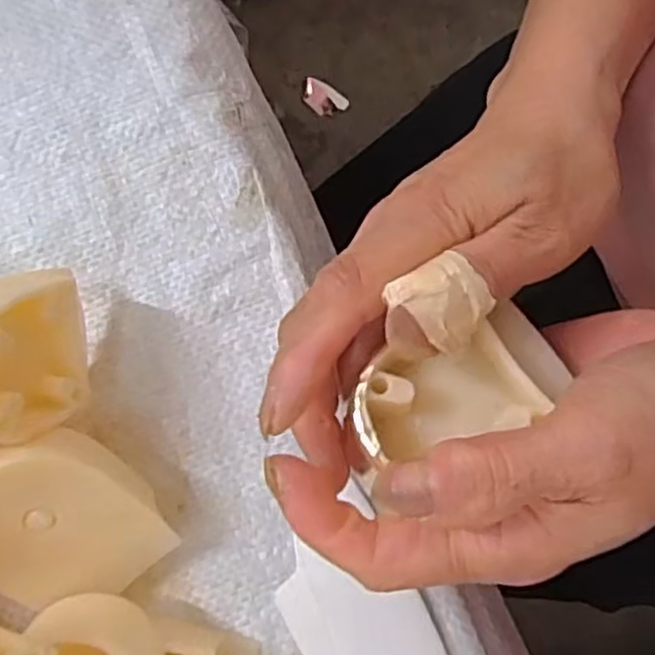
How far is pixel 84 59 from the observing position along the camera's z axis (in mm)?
283

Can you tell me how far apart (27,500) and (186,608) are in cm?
7.0

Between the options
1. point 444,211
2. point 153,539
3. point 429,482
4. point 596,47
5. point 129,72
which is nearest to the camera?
point 429,482

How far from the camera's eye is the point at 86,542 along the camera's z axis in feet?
0.806

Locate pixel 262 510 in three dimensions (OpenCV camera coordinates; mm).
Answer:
(-23, 63, 269)

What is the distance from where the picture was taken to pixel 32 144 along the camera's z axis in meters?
0.283

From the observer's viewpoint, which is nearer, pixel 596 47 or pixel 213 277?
pixel 596 47

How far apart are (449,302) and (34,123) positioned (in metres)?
0.190

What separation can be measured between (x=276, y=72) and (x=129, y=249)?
0.804m

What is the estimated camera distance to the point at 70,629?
0.232m

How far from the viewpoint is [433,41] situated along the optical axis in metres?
1.022

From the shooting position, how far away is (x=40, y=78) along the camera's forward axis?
0.284 meters

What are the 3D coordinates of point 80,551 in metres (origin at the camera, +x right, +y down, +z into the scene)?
(-0.078, 0.070, 0.246)

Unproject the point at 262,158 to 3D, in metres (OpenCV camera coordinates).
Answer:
(-0.026, -0.069, 0.292)

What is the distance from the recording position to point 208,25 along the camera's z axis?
29.4cm

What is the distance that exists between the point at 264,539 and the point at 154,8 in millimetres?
207

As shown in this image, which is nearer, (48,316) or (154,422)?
(48,316)

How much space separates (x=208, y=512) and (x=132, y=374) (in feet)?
0.185

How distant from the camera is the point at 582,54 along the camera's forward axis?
224mm

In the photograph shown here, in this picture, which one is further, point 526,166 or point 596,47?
point 596,47

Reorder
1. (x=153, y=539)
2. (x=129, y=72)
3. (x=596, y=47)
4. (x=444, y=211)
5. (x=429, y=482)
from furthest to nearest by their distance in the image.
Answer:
(x=129, y=72) > (x=153, y=539) > (x=596, y=47) > (x=444, y=211) > (x=429, y=482)

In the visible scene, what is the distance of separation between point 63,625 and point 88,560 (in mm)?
21

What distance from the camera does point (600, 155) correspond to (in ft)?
0.696
